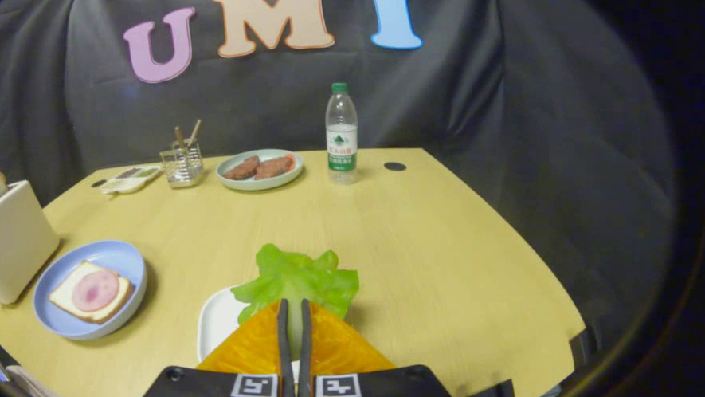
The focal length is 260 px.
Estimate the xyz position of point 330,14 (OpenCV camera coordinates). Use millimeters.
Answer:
(-29, -674, 635)

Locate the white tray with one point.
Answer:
(218,319)

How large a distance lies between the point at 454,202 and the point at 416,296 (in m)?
0.278

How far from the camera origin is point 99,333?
0.140 meters

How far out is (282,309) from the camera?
0.408 feet

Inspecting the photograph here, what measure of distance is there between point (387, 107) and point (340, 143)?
39.4 cm

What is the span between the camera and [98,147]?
0.675 m

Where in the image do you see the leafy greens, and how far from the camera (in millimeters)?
(301,280), 162 millimeters

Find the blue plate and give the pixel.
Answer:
[59, 277]

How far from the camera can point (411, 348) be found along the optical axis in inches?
8.53

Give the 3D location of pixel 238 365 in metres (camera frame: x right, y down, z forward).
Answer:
(-0.039, 0.073, 0.072)

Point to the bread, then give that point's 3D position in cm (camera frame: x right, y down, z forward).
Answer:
(91, 293), at (-31.3, 13.9, 17.5)

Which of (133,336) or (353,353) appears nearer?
(353,353)

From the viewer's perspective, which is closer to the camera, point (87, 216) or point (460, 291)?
point (460, 291)

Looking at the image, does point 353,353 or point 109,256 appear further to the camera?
point 109,256

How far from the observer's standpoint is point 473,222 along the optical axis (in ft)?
1.430

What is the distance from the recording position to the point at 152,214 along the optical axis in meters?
0.413

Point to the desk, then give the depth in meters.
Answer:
(437,257), 0.350 meters

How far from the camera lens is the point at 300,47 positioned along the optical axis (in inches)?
27.22

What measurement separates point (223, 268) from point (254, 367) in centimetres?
27.8

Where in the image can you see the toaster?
[7,242]

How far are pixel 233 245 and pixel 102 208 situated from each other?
16.37 inches

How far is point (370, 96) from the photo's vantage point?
0.798m
